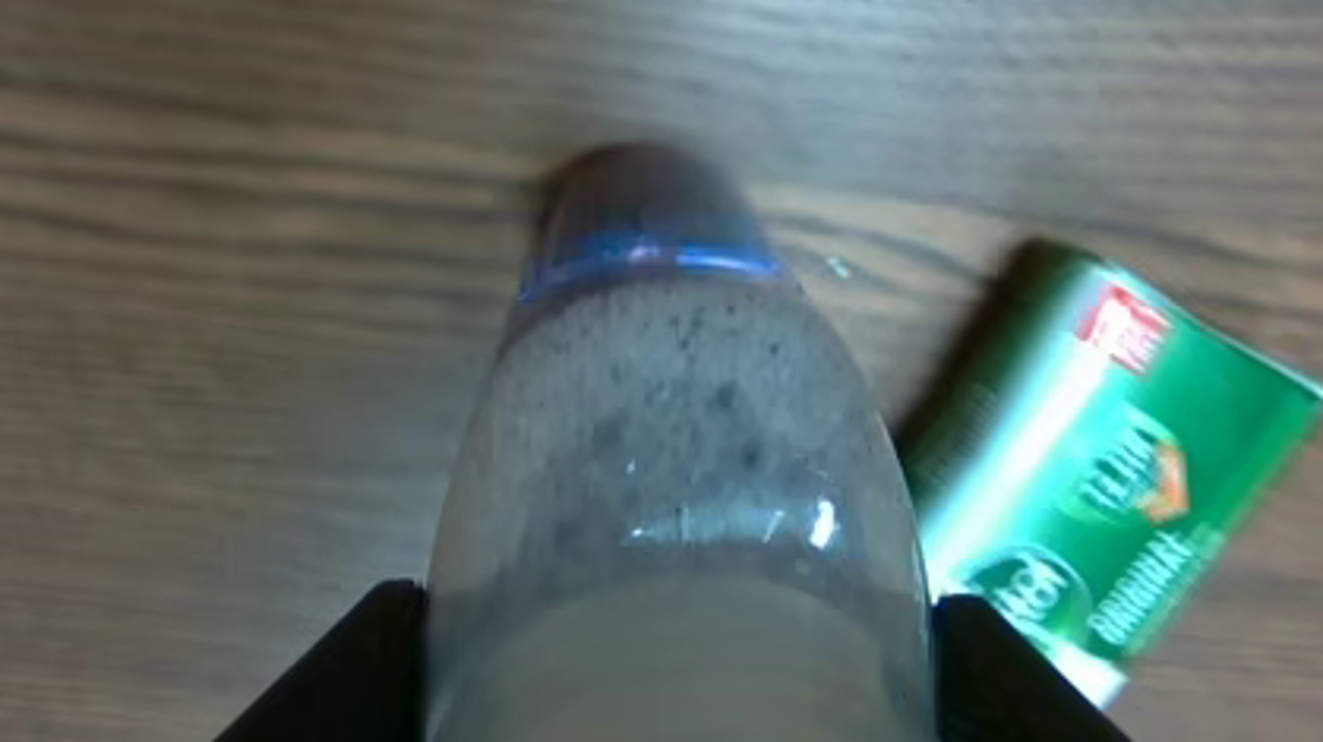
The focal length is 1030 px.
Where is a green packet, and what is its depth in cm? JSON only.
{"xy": [1106, 440], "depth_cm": 17.5}
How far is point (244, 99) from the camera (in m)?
0.172
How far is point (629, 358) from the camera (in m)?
0.098
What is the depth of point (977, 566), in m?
0.179
